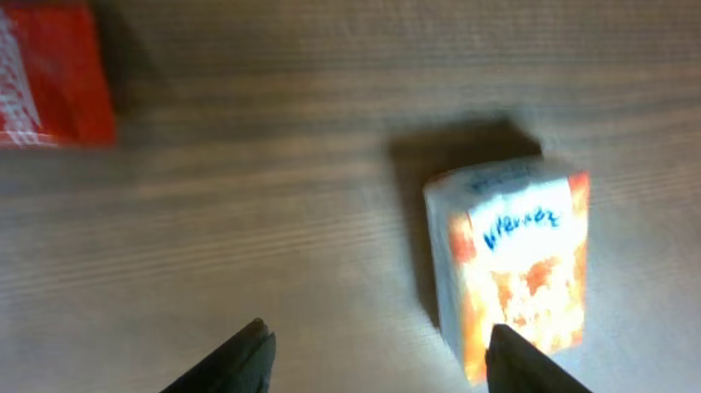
required lateral move for the packet at (43, 92): Left.
the packet at (43, 92) distance along gripper axis: 2.9 cm.
Up/down (gripper camera) from the gripper's centerline to the packet at (43, 92): Up.
